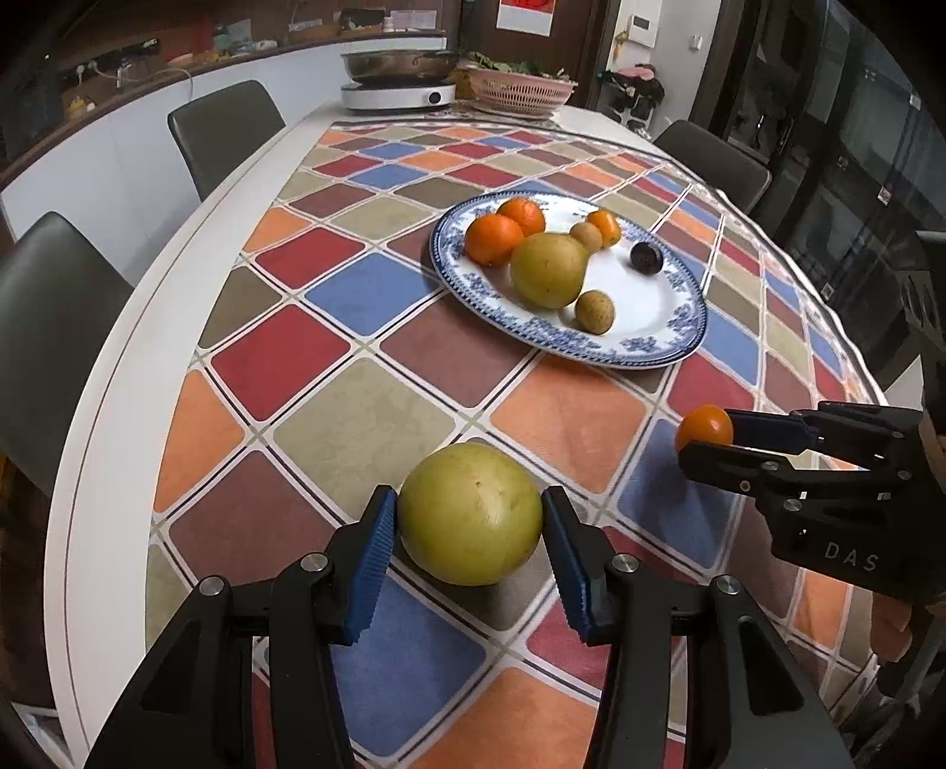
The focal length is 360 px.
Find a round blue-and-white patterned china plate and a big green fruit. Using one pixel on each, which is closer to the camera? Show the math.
Round blue-and-white patterned china plate: at (658, 326), depth ≈ 22.4 cm
Big green fruit: at (467, 506), depth ≈ 9.5 cm
Compare the depths: 9.5 < 22.4
Closer to the camera: big green fruit
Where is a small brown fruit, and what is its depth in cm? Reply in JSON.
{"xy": [592, 308], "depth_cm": 20.3}
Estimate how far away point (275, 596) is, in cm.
6.2
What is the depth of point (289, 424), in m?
0.166
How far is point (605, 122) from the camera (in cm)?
76.3
